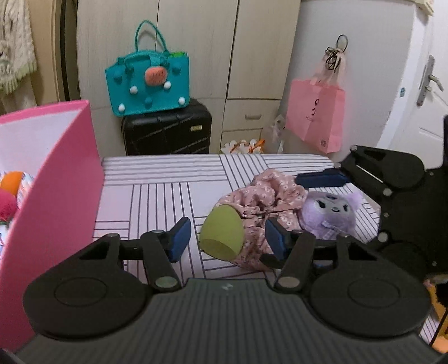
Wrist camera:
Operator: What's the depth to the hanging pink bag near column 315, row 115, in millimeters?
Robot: 771 mm
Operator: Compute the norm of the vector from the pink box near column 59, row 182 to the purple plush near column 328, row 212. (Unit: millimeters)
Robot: 245 mm
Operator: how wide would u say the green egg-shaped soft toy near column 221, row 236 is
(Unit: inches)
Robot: 1.5 in
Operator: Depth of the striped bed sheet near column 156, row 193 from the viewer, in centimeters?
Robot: 23.7 cm
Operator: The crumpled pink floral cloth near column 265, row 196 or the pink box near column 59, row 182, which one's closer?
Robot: the pink box
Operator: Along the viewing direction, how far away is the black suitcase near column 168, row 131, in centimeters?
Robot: 72.8 cm
